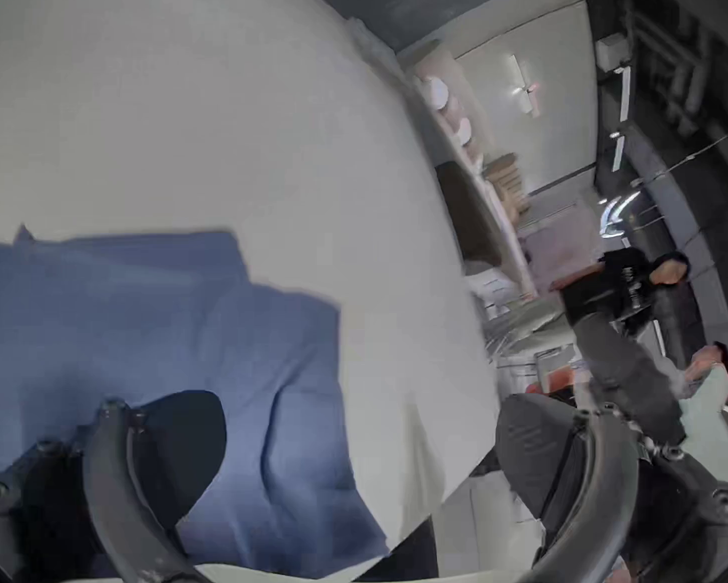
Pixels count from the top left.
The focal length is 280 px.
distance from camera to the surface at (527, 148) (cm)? 358.7 cm
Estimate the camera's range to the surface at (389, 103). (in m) 0.695 m
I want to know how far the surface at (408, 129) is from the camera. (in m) 0.762 m
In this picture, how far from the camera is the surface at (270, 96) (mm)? 248 mm
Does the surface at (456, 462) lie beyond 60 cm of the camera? No
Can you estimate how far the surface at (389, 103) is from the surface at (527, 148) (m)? 4.174 m
